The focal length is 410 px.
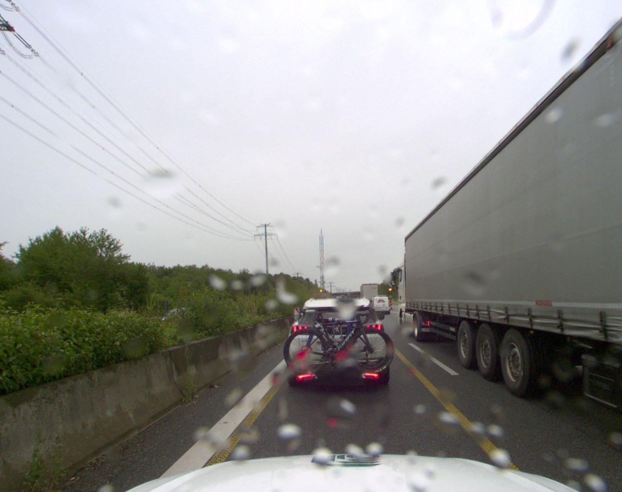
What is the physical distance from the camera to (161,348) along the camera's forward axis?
20.1 ft

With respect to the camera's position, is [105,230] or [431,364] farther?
[105,230]

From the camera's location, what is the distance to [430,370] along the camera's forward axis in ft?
27.3

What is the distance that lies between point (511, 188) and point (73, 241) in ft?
142

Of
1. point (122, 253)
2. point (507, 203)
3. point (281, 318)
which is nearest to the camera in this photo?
point (507, 203)

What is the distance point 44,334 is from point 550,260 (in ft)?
17.7

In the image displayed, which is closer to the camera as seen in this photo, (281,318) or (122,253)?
(281,318)

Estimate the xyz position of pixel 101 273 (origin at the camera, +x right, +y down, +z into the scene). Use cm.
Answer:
(-2012, 284, 4192)

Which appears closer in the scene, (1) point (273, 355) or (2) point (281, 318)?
(1) point (273, 355)

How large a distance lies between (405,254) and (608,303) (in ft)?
44.1

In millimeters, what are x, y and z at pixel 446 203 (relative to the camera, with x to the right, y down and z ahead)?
(3362, -994, 10116)

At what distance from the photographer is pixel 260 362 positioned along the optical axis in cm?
1022

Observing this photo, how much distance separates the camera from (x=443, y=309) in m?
10.3

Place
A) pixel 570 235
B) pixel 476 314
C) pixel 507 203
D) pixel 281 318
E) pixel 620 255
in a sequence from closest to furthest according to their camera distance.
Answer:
pixel 620 255 → pixel 570 235 → pixel 507 203 → pixel 476 314 → pixel 281 318

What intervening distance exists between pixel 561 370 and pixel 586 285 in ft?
6.72

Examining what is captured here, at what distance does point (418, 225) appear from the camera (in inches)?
551

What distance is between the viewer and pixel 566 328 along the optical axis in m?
4.48

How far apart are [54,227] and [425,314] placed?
48.9 meters

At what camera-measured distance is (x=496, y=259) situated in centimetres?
663

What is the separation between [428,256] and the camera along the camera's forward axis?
479 inches

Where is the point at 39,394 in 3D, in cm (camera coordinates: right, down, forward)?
(-236, 129, 367)

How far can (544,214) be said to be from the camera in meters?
5.07

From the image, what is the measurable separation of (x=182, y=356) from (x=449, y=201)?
6929mm
